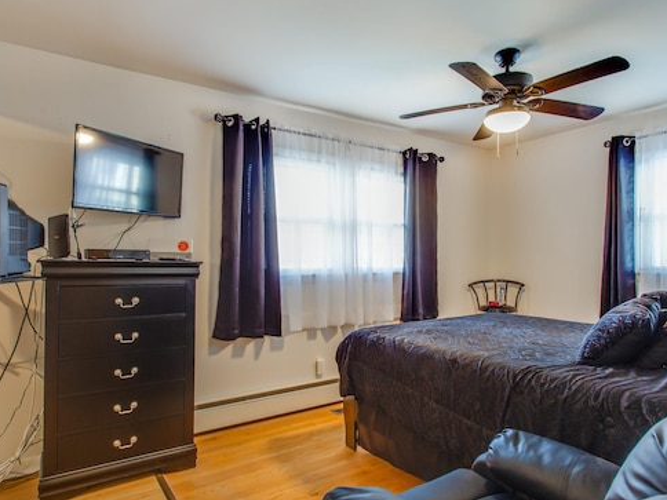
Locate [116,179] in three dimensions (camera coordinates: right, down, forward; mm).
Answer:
(-1304, -419, 2633)

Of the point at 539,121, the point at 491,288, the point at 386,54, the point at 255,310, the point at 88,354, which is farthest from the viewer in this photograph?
the point at 491,288

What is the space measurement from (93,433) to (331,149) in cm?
259

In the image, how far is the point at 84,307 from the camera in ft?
7.22

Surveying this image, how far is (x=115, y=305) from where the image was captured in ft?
7.47

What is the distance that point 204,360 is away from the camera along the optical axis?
3075 mm

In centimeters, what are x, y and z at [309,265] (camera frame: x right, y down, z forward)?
(-19, 13, 349)

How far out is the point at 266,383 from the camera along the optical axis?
3.32m

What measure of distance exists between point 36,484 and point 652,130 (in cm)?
489

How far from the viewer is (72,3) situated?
2.18 metres

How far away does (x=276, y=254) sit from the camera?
326 cm

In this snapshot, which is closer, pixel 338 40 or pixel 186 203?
pixel 338 40

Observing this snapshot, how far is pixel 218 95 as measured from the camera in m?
3.22

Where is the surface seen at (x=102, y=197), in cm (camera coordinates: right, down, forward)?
(-136, -31, 259)

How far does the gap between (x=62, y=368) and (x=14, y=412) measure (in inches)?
25.8

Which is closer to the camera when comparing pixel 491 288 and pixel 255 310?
pixel 255 310

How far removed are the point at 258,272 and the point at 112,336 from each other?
1.12 metres

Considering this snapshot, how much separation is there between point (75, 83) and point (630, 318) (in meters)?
3.24

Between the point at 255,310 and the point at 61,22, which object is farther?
the point at 255,310

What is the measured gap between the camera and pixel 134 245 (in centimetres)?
288

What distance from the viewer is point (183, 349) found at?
2473 millimetres

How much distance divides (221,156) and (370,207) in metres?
1.35

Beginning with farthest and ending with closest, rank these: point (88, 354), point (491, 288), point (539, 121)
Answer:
point (491, 288) > point (539, 121) > point (88, 354)
